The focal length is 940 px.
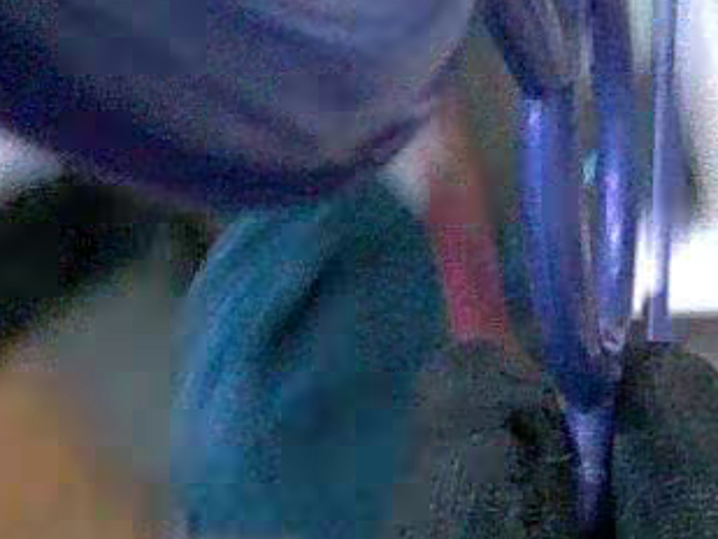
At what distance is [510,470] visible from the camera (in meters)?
0.07

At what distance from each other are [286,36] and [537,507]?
36 mm

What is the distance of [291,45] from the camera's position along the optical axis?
5.8 cm

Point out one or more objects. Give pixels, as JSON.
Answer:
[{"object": "purple hanger", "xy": [563, 173]}]

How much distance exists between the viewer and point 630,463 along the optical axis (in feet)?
0.23

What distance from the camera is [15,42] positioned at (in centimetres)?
5.2

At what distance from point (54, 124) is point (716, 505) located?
0.161 feet

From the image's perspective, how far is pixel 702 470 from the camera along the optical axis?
0.218ft

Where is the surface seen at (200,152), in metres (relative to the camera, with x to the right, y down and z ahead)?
(-0.009, -0.007, 0.056)

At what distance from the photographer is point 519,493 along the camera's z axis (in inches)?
2.57

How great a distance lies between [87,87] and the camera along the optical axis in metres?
0.05

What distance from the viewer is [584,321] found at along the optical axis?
76 millimetres

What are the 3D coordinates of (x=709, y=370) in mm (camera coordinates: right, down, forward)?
(32, 9, 81)

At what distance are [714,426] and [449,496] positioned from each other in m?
0.02
